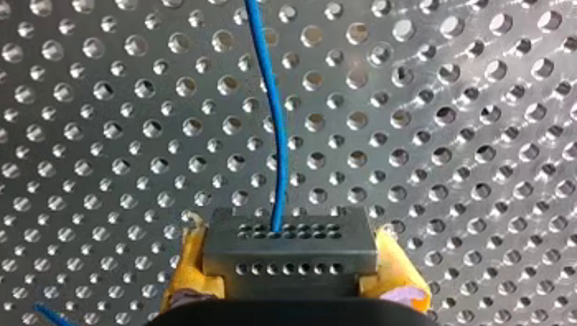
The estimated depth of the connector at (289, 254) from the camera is 5in.
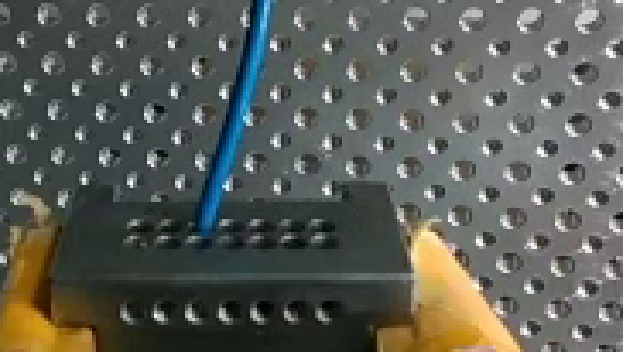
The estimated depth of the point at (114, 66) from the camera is 16in.
